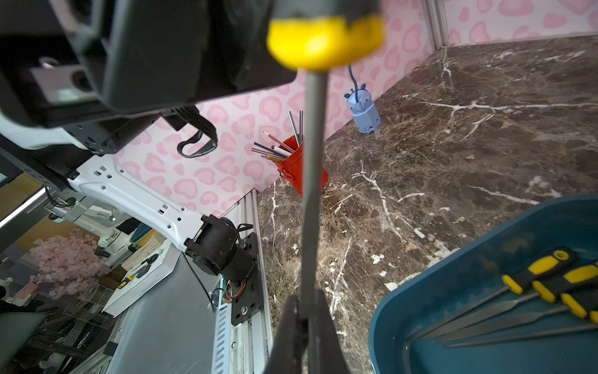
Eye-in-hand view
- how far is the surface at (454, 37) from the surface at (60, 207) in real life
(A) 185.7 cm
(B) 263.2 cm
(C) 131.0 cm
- (C)
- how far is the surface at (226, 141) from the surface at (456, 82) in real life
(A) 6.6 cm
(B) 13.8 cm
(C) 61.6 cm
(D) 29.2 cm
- (C)
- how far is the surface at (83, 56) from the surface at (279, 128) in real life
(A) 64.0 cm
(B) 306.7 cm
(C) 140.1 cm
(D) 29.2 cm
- (A)
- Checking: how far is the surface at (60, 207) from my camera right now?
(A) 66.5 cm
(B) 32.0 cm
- (A)
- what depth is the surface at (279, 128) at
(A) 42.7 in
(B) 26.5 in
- (B)
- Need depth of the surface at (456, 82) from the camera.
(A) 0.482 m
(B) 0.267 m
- (A)
